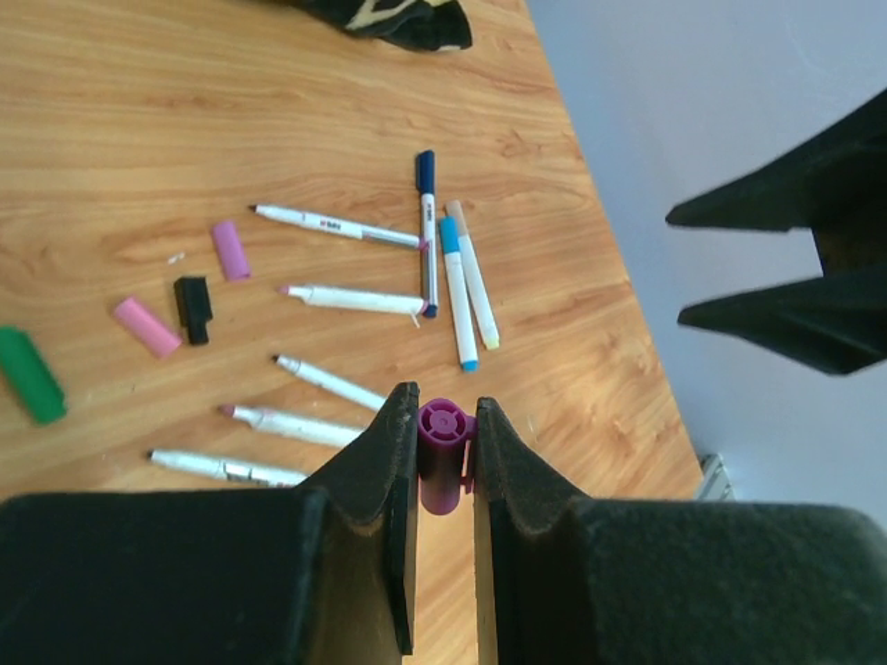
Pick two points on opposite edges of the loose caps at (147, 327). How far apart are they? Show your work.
Physical span ~ 3.2 cm
Edges: (119, 303), (174, 351)
Span in pixels = sqrt((174 - 119)**2 + (351 - 303)**2) = 73 px
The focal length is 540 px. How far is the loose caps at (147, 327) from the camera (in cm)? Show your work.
Depth = focal length * physical span / span in pixels = 540 * 3.2 / 73 = 23.7 cm
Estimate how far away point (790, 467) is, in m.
0.669
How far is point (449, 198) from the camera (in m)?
0.449
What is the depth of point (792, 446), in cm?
66.0
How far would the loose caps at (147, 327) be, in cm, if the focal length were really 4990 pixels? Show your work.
Depth = focal length * physical span / span in pixels = 4990 * 3.2 / 73 = 218.7 cm
